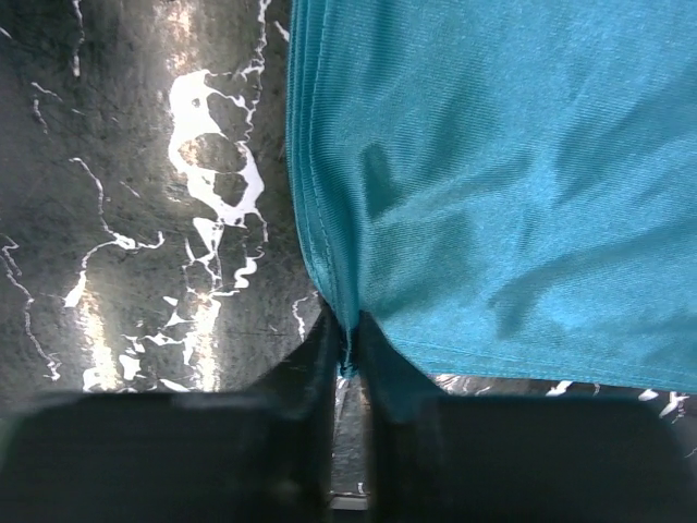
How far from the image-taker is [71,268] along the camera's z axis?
0.454ft

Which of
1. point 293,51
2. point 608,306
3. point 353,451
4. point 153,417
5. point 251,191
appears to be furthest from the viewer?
point 353,451

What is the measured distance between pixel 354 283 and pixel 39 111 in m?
0.10

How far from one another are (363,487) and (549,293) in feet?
0.48

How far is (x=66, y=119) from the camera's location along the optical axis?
11.0 centimetres

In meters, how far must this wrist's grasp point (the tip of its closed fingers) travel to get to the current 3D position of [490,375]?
0.06

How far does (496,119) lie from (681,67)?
0.04 metres

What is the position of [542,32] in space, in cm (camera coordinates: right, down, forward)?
(4.5, -5.5, 9.9)

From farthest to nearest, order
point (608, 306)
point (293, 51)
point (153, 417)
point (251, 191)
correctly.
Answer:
point (608, 306), point (251, 191), point (293, 51), point (153, 417)

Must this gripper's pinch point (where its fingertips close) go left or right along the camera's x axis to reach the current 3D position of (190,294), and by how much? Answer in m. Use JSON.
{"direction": "left", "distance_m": 0.054}

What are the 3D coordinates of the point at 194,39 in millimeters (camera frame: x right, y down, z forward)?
(-37, -53, 100)

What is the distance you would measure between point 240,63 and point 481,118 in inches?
2.46

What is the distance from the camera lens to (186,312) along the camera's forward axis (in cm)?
15.0

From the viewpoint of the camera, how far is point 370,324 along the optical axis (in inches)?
5.12

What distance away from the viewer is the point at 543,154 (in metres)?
0.12

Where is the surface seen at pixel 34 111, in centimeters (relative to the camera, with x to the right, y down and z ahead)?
(-8.2, -4.0, 10.9)

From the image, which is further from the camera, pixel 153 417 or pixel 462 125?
pixel 462 125

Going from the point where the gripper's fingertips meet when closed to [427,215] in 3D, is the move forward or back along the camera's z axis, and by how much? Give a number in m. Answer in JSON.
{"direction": "back", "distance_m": 0.023}

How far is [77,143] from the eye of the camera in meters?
0.11

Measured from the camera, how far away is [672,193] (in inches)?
4.81

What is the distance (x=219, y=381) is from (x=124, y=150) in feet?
0.32

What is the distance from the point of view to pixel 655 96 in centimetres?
10.7

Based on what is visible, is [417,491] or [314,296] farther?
[314,296]

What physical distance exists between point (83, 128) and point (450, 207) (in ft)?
0.34

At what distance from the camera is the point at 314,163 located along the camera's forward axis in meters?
0.12

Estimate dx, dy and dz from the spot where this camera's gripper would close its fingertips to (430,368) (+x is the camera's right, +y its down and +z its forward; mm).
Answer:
(31, 20, 14)

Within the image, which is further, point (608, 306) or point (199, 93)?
point (608, 306)
